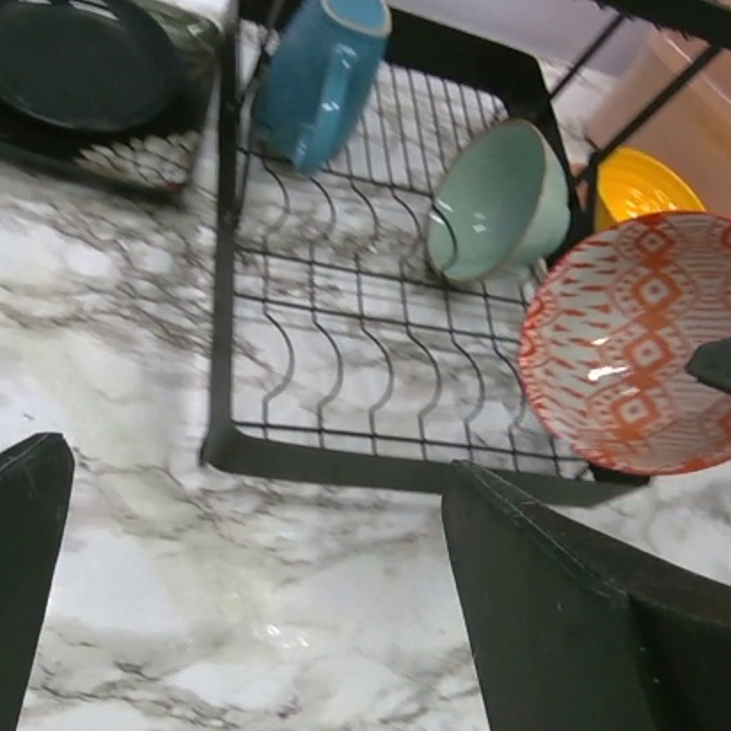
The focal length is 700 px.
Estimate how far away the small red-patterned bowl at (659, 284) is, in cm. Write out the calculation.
Physical span: about 11.9 cm
Edge pixels: (620, 471), (704, 213)
Span in pixels = sqrt((704 - 620)^2 + (471 - 213)^2) = 271 px
Distance from the camera = focal length * physical span / span in pixels = 700 * 11.9 / 271 = 30.7 cm
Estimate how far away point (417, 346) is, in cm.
51.3
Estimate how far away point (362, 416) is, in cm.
47.1
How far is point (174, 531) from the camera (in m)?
0.395
